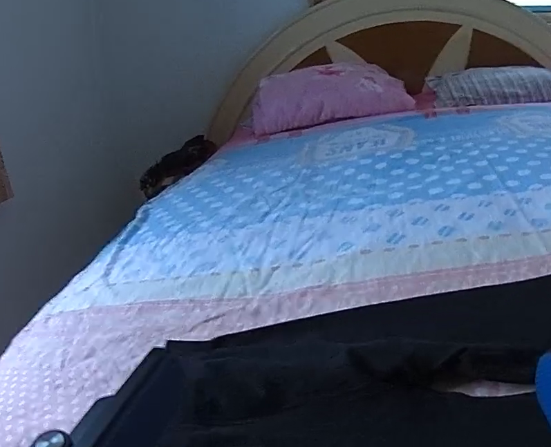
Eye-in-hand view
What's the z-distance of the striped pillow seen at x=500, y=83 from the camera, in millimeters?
Approximately 1426 millimeters.
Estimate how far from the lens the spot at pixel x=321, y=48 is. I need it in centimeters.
Somewhere near 181.1 centimeters.
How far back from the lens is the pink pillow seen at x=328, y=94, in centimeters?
148.2 centimeters.
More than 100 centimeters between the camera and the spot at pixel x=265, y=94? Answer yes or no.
yes
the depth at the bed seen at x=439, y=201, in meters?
0.678 meters, roughly.
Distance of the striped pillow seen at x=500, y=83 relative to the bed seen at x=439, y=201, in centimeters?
It comes to 108.6 centimeters.
